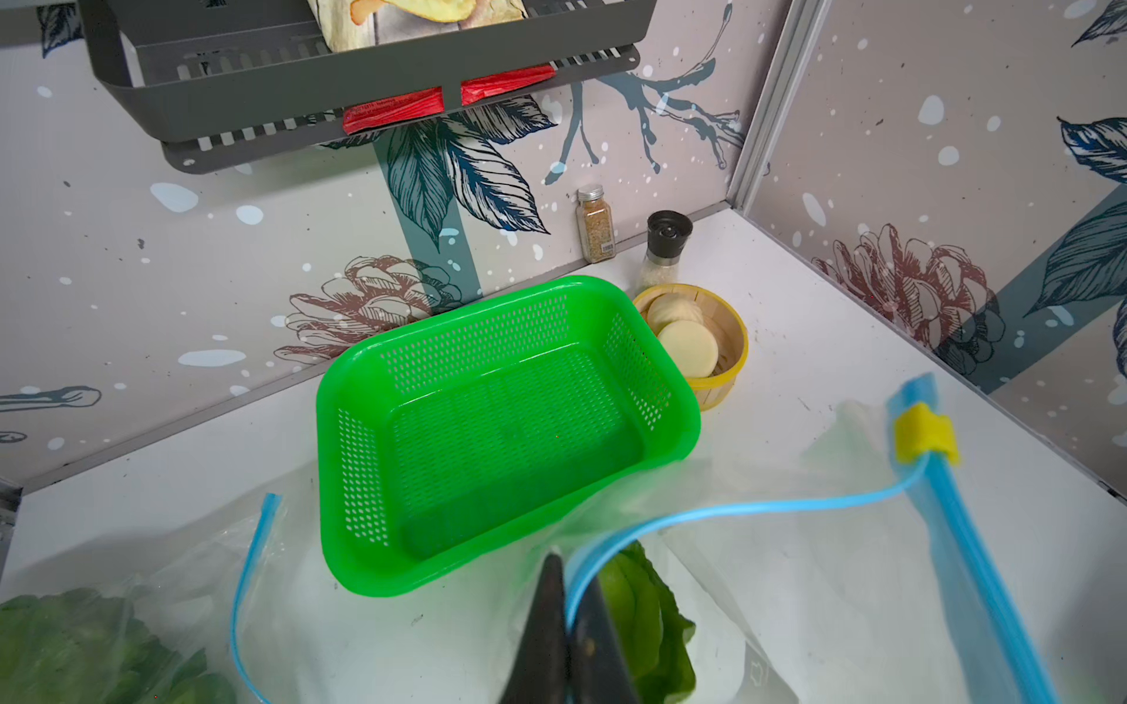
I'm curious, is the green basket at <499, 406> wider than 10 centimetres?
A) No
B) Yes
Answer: B
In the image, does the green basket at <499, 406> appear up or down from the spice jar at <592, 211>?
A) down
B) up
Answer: A
